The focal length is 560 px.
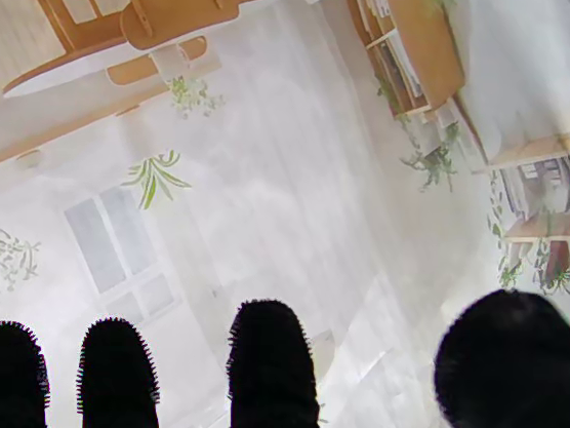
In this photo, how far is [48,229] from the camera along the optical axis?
510 mm

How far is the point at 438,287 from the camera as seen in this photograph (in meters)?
0.977

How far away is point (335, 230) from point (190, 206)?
243 mm

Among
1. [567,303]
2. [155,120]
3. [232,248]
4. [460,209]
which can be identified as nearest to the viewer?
[155,120]

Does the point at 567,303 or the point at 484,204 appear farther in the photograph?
the point at 567,303

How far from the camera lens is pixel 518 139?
122.1 cm

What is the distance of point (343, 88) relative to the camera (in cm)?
85.2

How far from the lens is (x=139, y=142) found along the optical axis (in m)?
0.593

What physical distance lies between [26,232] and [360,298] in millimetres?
490

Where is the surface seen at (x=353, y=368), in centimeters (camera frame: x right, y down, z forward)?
(9.0, 21.5, 80.9)

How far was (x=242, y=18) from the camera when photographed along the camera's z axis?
0.723 metres

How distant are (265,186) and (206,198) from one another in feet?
0.308

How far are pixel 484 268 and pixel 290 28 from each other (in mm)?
558

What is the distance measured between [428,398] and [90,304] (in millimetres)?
601

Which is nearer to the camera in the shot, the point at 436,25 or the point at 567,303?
the point at 436,25

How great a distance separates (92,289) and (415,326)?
55.1cm

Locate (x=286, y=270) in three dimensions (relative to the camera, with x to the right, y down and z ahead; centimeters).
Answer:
(-0.1, 7.2, 73.0)

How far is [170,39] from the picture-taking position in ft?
2.096

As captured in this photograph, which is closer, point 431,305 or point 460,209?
point 431,305

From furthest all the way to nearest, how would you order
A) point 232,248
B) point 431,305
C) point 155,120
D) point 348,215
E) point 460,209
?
1. point 460,209
2. point 431,305
3. point 348,215
4. point 232,248
5. point 155,120

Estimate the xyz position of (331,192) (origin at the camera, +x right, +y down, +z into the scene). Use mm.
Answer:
(56, -27, 806)

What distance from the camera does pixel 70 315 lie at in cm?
51.8

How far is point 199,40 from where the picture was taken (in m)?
0.669
